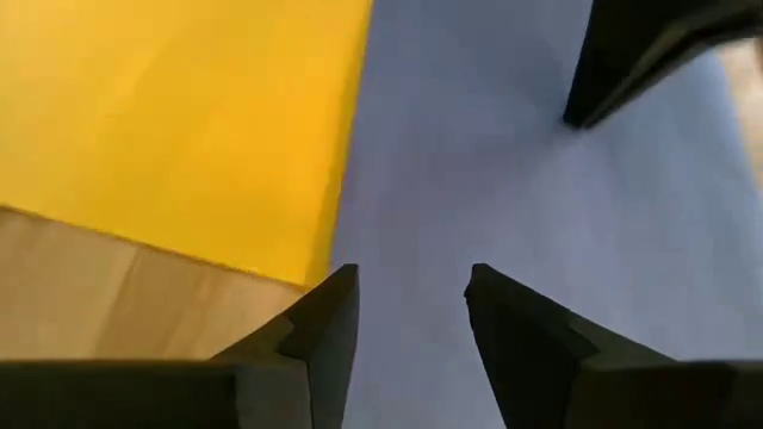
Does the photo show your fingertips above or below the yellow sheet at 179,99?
Below
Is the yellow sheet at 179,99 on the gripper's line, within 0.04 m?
No
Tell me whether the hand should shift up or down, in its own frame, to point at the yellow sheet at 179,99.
up
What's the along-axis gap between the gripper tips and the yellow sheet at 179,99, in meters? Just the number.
0.060
